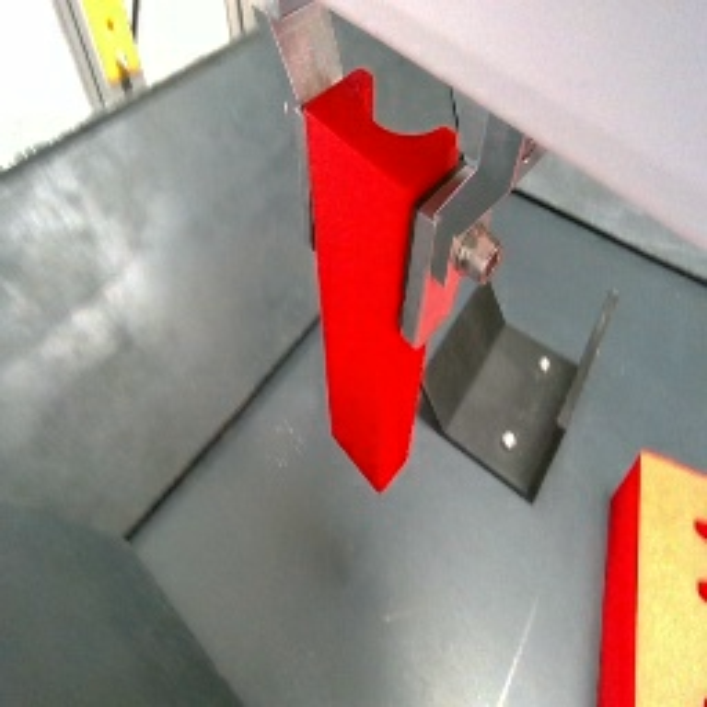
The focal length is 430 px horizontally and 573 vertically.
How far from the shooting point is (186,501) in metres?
0.335

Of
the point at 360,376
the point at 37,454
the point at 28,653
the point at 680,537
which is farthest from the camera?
the point at 37,454

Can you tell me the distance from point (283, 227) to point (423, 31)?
34.6cm

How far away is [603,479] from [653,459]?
0.053 m

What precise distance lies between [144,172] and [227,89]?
104 mm

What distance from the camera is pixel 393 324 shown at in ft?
0.490

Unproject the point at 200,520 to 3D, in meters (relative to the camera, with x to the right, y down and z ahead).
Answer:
(-0.110, 0.093, 0.326)

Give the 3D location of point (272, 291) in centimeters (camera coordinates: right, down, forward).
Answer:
(-6.7, -4.5, 39.6)

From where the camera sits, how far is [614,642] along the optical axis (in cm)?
25.6

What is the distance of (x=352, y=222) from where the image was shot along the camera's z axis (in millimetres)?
136

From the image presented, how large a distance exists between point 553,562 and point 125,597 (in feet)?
0.946

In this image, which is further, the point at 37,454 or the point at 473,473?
the point at 473,473

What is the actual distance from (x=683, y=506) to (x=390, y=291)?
25.2 cm

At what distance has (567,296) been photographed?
0.441m

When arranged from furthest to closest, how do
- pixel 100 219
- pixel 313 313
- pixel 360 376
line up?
pixel 313 313 > pixel 100 219 > pixel 360 376

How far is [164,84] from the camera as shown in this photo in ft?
1.215

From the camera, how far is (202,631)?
0.286 m

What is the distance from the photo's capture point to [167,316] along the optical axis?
34.4 centimetres

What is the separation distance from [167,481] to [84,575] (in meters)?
0.076

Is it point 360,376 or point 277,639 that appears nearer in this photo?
point 360,376

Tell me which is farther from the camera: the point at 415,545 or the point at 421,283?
the point at 415,545

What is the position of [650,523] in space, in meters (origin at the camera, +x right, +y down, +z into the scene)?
(0.188, 0.077, 0.264)

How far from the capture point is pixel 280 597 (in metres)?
0.296
